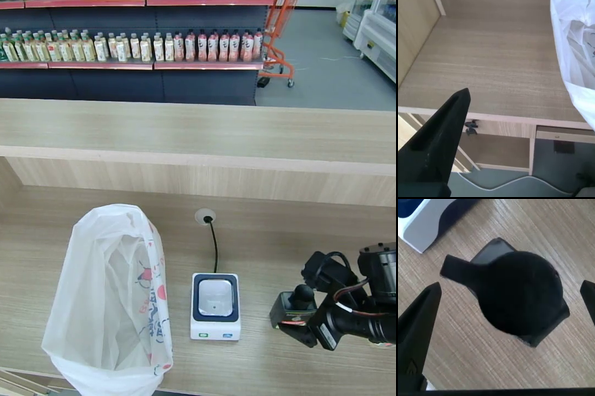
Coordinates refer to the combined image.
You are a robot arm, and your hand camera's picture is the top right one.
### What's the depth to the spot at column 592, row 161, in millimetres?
966 mm.

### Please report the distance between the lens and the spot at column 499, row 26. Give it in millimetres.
567 mm.

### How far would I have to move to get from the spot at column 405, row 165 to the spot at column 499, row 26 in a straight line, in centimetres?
54 cm.

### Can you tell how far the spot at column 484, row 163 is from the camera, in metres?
0.92 m.

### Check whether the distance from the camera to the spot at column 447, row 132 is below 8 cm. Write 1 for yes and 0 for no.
0

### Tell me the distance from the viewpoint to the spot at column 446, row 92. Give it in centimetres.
45 cm.

